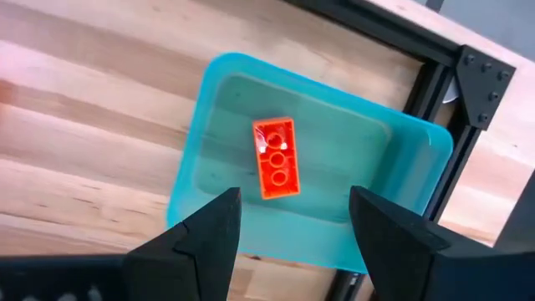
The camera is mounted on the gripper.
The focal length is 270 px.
The left-right offset of the shallow green plastic tray seen at [410, 159] with respect to the end effector is 0.111 m to the right.
The forward offset of the shallow green plastic tray seen at [410, 159] from the gripper's fingertips along the approach axis is 0.125 m.
